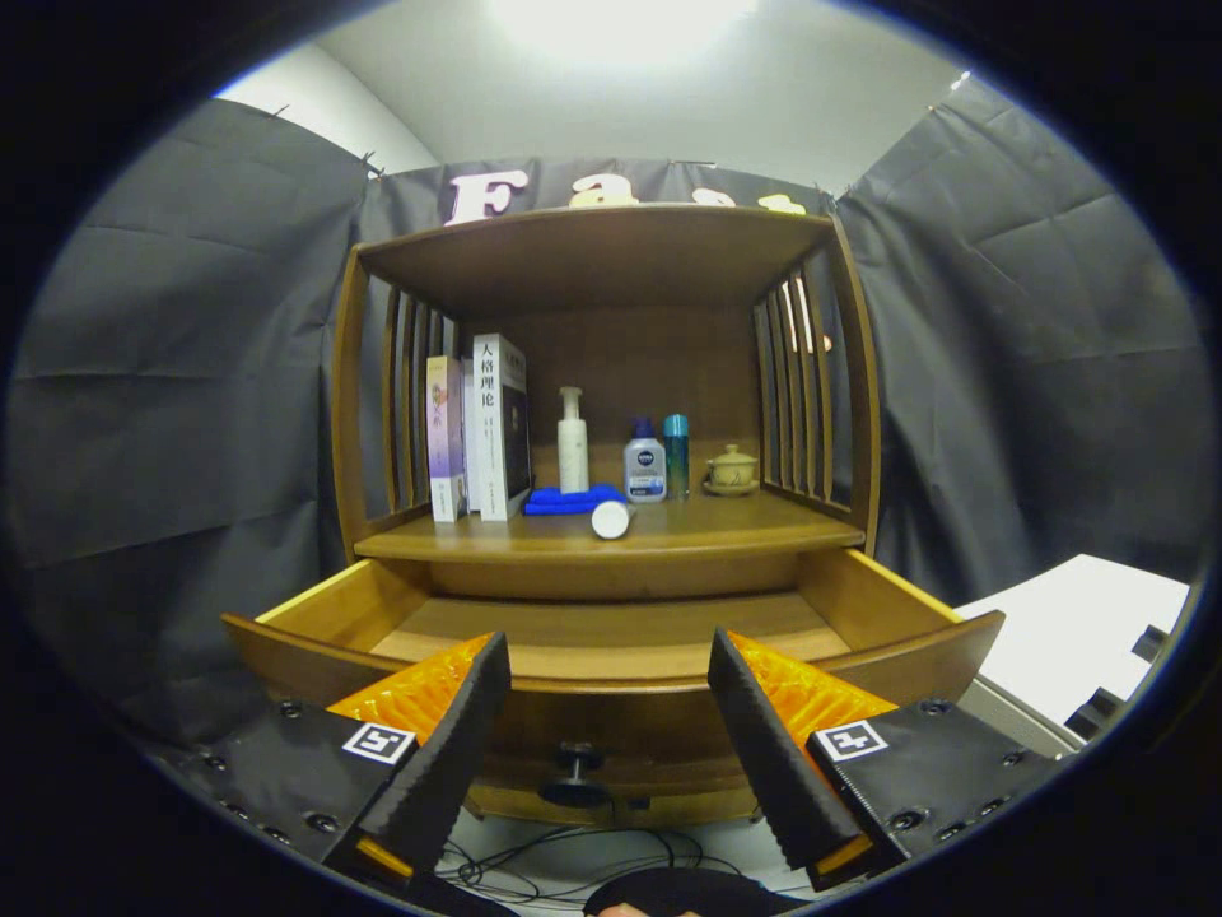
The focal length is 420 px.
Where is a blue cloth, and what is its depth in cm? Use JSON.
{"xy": [546, 504], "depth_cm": 52.4}
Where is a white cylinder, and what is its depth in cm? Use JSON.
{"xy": [609, 517], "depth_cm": 40.3}
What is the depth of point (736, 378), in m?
0.673
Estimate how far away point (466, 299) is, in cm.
56.3
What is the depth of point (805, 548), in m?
0.352
